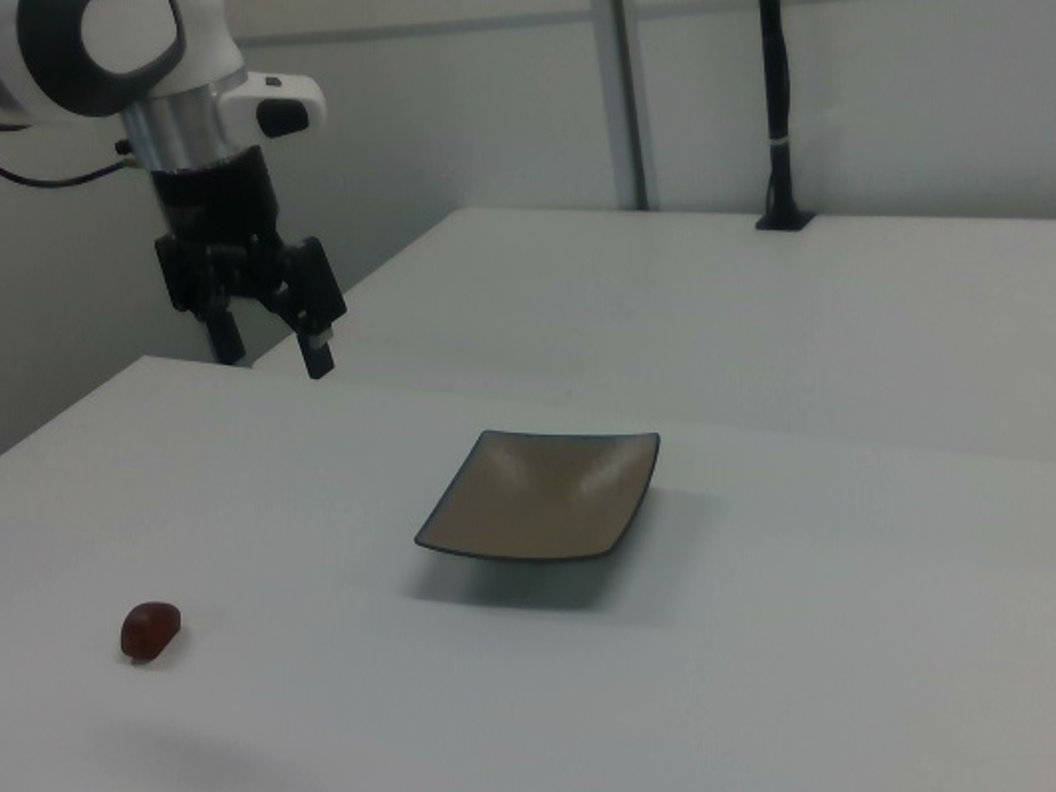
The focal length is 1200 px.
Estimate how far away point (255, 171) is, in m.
0.813
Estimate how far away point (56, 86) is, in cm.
66.7
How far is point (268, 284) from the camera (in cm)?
84.8
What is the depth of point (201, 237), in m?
0.814
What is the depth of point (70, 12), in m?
0.655
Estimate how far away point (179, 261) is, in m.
0.884
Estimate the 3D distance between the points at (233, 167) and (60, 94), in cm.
15.0
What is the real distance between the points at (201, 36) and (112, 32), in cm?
8.8
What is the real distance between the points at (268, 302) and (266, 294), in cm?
0.6
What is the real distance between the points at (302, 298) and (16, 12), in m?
0.253
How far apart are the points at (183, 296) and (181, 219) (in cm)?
10.1
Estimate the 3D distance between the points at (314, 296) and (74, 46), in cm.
22.7
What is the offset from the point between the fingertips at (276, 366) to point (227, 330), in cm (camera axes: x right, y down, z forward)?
-4.0, -2.8, 1.0
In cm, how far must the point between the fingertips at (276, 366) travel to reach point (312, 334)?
6.7
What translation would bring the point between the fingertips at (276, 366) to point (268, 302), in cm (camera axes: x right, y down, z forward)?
0.8, -3.9, -6.4
